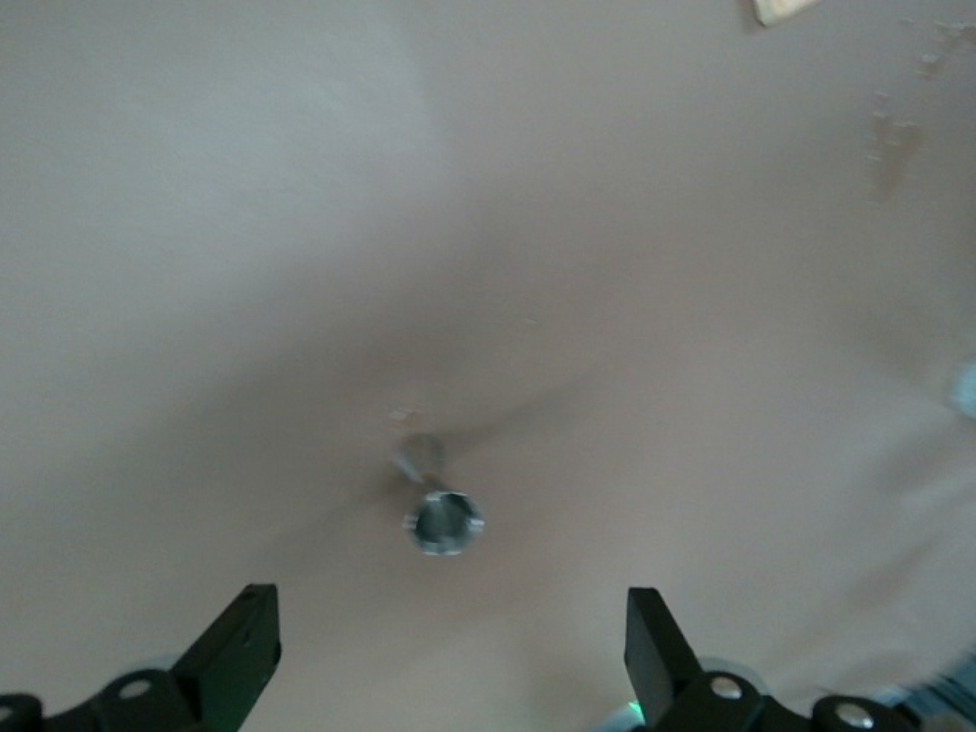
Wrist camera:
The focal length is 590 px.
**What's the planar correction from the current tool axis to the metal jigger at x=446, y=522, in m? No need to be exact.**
0.02 m to the left, 0.07 m down.

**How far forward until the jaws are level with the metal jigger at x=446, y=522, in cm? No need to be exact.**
Approximately 25 cm.

